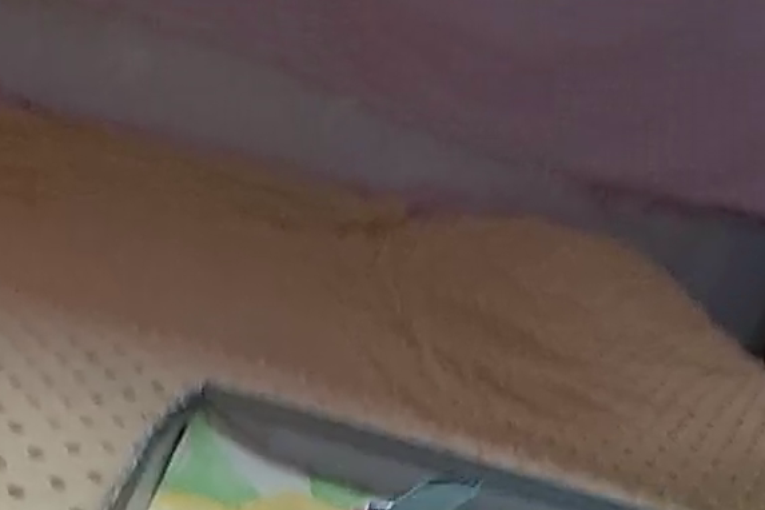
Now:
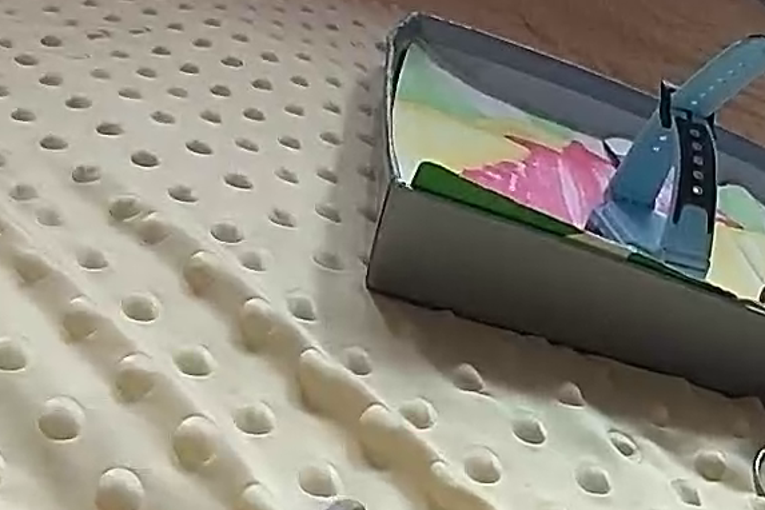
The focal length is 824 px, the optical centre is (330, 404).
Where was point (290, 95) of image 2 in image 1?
[39, 501]
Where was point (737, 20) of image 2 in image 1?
[619, 298]
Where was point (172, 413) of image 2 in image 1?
out of view
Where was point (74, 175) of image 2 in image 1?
out of view
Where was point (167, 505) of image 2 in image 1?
out of view
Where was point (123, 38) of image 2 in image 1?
out of view
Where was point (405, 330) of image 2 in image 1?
out of view
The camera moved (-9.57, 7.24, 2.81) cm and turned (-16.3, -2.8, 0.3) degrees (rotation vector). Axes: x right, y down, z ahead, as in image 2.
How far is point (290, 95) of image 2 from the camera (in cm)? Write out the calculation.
Match in image 1: (39, 501)
Lens distortion: too large to triangulate
Depth: about 32.5 cm
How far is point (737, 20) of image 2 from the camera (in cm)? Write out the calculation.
Match in image 1: (619, 298)
Lens distortion: too large to triangulate
Depth: about 80.3 cm
